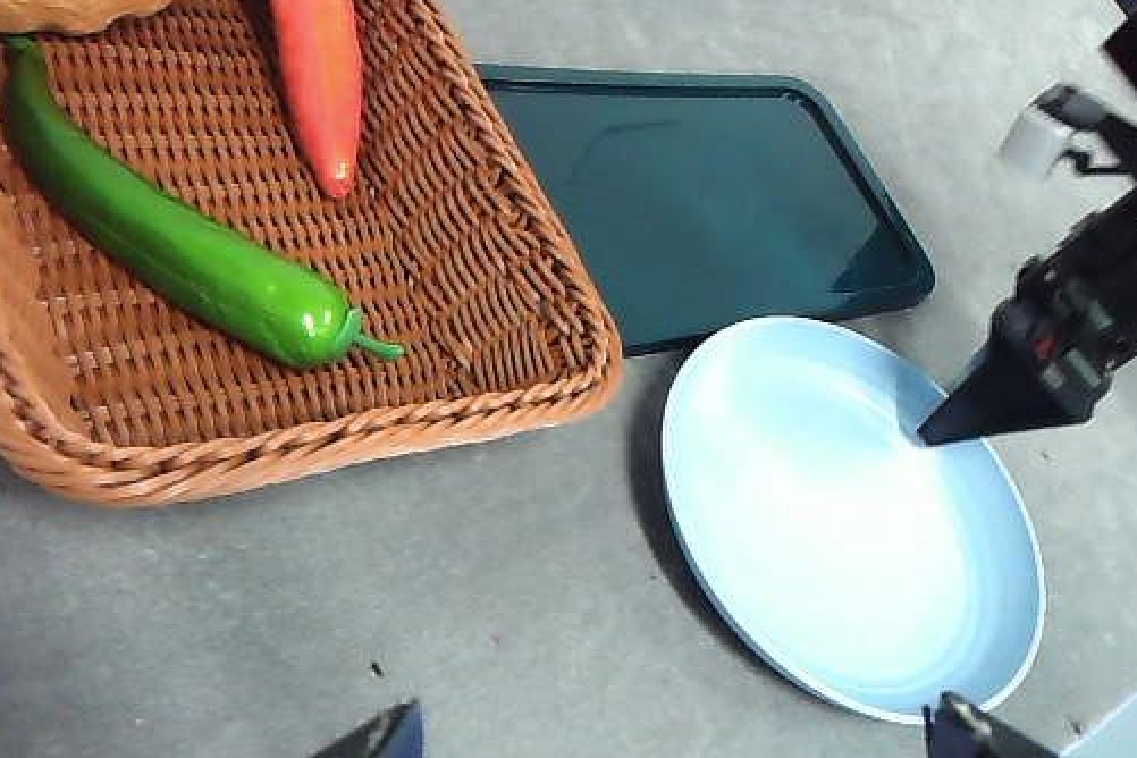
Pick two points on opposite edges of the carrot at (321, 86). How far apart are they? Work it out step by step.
True size ≈ 2.9 cm
Edges: (284, 91), (361, 81)
Size in pixels = √((361 − 284)² + (91 − 81)²) = 78 px
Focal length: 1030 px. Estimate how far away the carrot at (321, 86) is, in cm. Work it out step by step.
Distance = focal length × true size / size in pixels = 1030 × 2.9 / 78 = 38.3 cm
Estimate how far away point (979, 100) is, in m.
0.74
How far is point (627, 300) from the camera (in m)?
0.47
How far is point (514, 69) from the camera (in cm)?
50.0
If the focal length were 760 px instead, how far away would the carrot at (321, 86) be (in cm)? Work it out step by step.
Distance = focal length × true size / size in pixels = 760 × 2.9 / 78 = 28.3 cm
